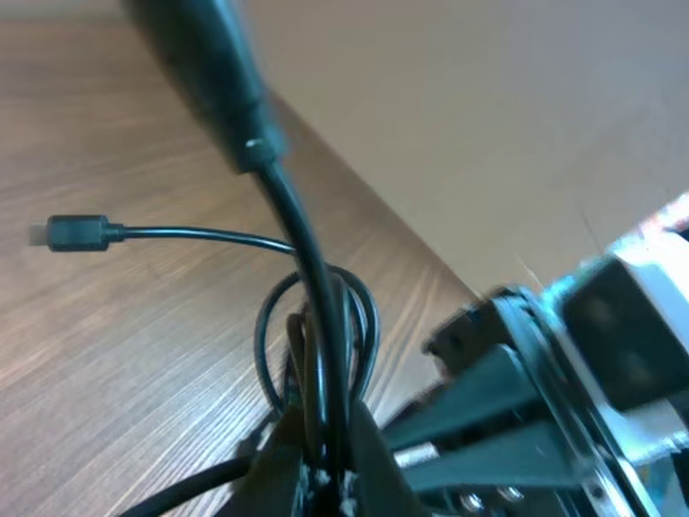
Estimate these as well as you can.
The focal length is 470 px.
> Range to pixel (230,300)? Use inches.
20.2 in.
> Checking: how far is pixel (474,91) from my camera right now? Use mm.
736 mm.
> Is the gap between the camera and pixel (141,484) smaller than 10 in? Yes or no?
No.
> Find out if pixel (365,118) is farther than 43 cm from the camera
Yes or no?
Yes.
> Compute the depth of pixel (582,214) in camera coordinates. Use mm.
744 mm.
